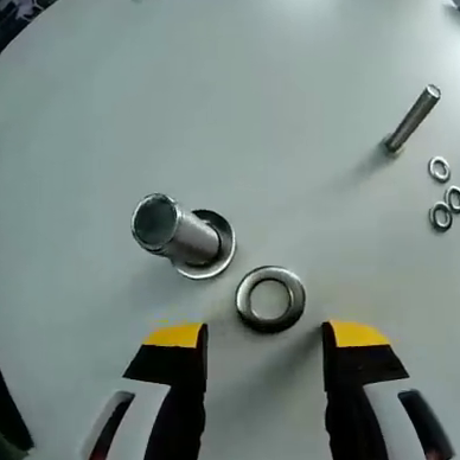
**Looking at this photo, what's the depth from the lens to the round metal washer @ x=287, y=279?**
about 128 mm

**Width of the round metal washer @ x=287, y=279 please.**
about 36 mm

